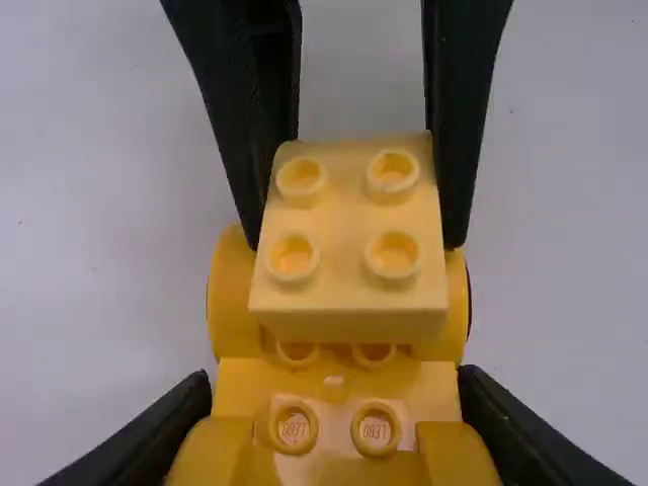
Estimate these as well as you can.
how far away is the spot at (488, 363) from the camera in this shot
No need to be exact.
About 4 in.
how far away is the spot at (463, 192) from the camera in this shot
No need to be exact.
About 3 in.
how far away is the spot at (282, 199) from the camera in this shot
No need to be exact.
About 3 in.
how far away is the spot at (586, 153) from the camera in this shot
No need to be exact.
About 6 in.
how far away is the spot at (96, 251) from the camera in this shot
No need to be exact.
About 5 in.
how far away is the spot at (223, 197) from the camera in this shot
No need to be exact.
About 5 in.
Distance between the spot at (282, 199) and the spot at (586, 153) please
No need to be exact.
About 5 in.
